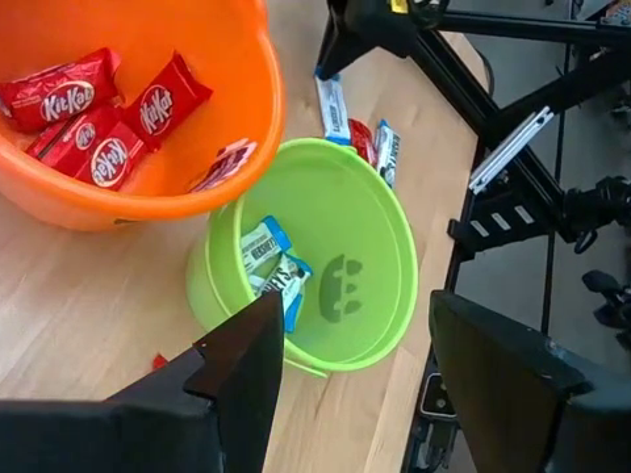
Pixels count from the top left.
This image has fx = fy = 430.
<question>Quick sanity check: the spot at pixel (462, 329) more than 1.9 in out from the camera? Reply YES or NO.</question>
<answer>YES.</answer>
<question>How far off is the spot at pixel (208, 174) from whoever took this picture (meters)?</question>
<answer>About 0.266 m.</answer>
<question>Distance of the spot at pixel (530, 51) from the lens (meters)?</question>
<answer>About 3.149 m.</answer>
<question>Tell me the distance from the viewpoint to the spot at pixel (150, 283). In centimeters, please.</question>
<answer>About 30.9 cm.</answer>
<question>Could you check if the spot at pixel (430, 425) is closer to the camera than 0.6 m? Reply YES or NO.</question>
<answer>YES.</answer>
